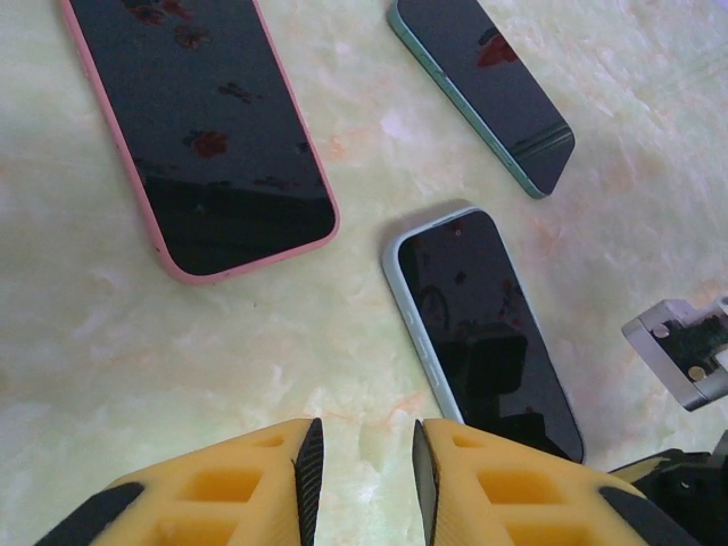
What's the range from the camera to point <635, 396>? Answer in a sentence.
In camera coordinates, point <635, 396> has a depth of 289 mm.

For this image, determine the depth of the teal-rimmed phone located at <484, 85>. Answer in a sentence.
From where the picture was taken, the teal-rimmed phone located at <484, 85> is about 265 mm away.

The pink-rimmed phone located at <206, 137> is how far from the camera? Answer in a sentence.
The depth of the pink-rimmed phone located at <206, 137> is 169 mm.

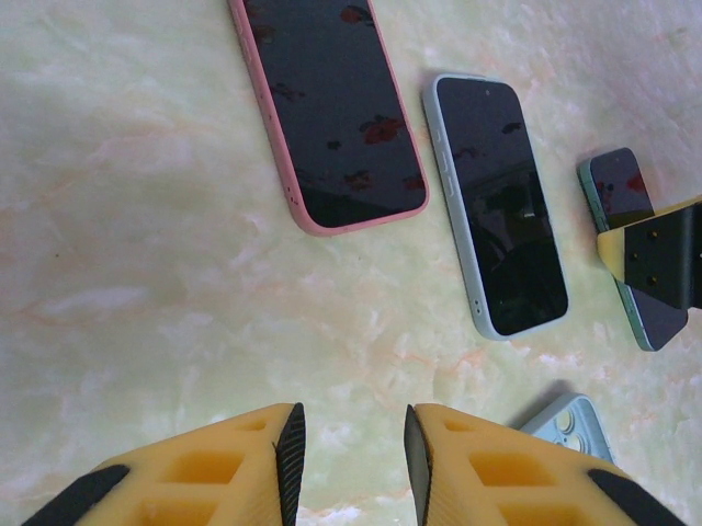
What's the range from the camera to the pale blue case located at <570, 425>? Answer in a sentence.
In camera coordinates, the pale blue case located at <570, 425> has a depth of 252 mm.

For this image, determine the depth of the pink-cased phone located at <329, 110>. Answer in a sentence.
From where the picture was taken, the pink-cased phone located at <329, 110> is about 197 mm away.

Point <405, 59> is how far from the camera? Answer in a sentence.
The depth of point <405, 59> is 244 mm.

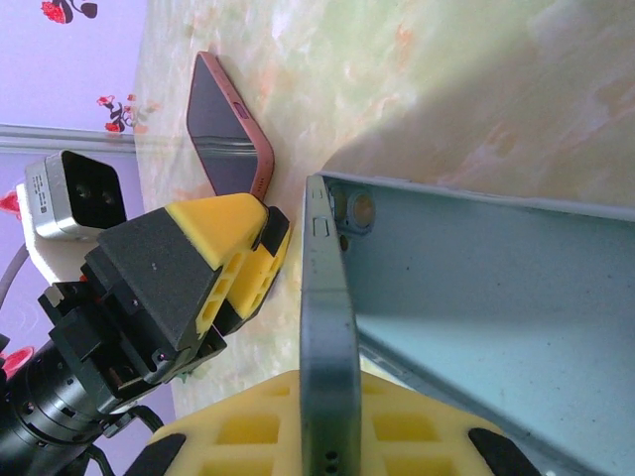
What's the range from the camera to the phone located at <226, 134>? Answer in a sentence.
In camera coordinates, the phone located at <226, 134> has a depth of 271 mm.

For this image, determine the depth of point <373, 338>. Answer in a sentence.
From where the picture was taken, point <373, 338> is about 169 mm away.

Point <115, 67> is how far from the camera? Answer in a sentence.
The depth of point <115, 67> is 593 mm.

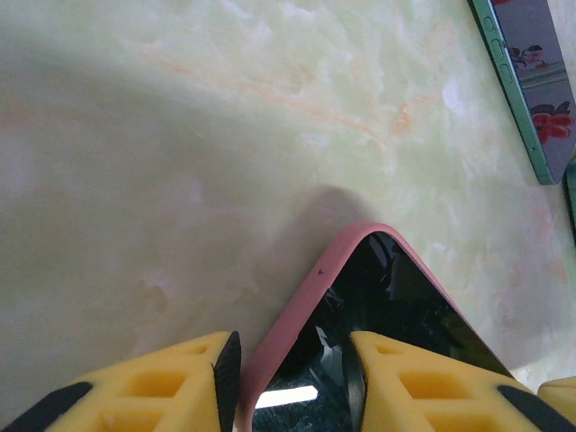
What's the range from the camera to the phone located at <396, 306>? Answer in a sentence.
In camera coordinates, the phone located at <396, 306> has a depth of 115 mm.

For this image, determine the depth of the counter located at <180, 135>. Answer in a sentence.
From where the picture was taken, the counter located at <180, 135> is about 91 mm away.

Point <491, 223> is how far from the camera? Answer in a sentence.
The depth of point <491, 223> is 184 mm.

